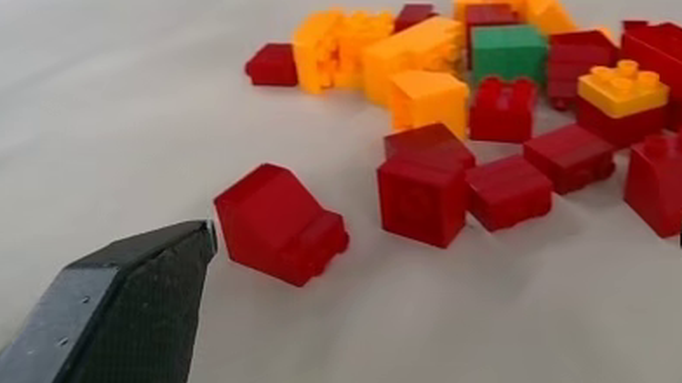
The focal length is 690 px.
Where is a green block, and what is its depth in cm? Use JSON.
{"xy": [508, 53], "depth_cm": 37.2}
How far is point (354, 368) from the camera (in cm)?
23.0
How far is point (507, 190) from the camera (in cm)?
28.6
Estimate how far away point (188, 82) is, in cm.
42.8
